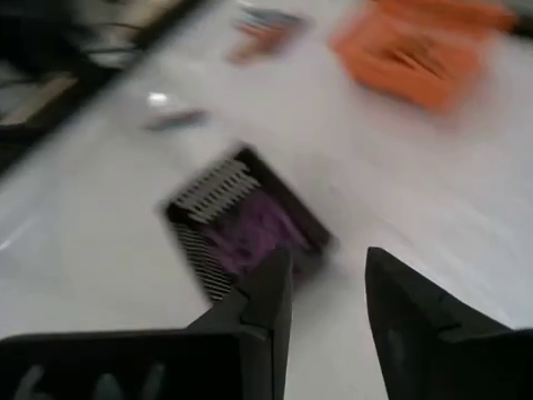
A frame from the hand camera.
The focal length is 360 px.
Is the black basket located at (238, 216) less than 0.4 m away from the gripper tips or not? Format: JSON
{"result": true}
